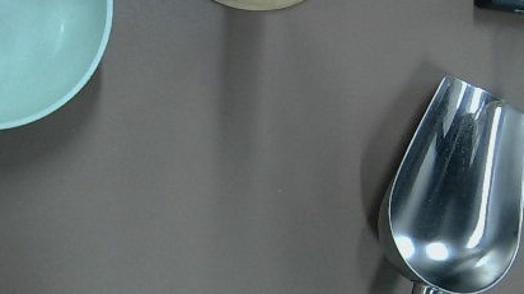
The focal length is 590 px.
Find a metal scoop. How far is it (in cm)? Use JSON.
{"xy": [449, 223], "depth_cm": 39.2}
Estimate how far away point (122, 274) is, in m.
0.379
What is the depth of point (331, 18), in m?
0.393
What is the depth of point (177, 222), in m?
0.383
